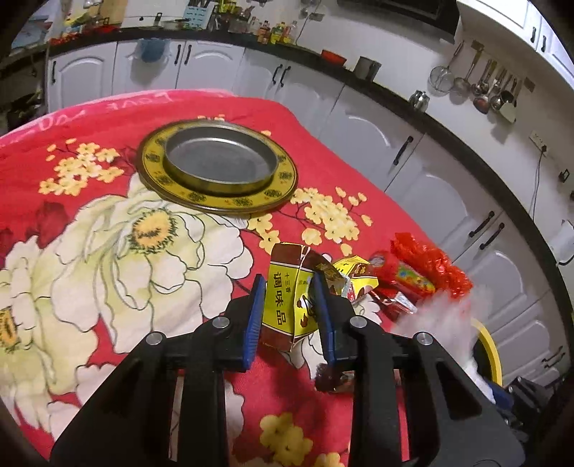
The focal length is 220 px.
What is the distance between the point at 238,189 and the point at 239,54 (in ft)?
4.632

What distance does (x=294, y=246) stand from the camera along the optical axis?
11.3cm

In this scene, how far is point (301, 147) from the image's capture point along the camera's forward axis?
34.4 centimetres

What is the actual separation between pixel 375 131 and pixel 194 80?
108.9 cm

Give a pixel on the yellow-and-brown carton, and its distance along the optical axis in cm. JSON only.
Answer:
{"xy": [287, 298], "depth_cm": 10.4}

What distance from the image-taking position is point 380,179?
790 mm

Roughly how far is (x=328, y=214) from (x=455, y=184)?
62.8cm

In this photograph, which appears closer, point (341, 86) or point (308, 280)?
point (308, 280)

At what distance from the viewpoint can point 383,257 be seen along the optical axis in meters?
0.191

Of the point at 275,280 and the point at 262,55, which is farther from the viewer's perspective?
the point at 262,55

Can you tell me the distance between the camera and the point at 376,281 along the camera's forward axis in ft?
0.574

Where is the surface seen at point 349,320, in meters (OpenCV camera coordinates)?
(0.024, 0.035, 0.076)

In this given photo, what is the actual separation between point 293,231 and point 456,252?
737 mm

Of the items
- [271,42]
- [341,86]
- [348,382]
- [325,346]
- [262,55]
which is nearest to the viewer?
[325,346]

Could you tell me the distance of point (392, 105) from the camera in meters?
0.649

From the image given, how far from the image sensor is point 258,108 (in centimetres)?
39.3

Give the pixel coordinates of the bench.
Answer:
[90, 119]

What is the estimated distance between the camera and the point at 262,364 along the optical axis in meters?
0.121

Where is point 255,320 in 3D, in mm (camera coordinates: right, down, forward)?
(-13, 37, 84)
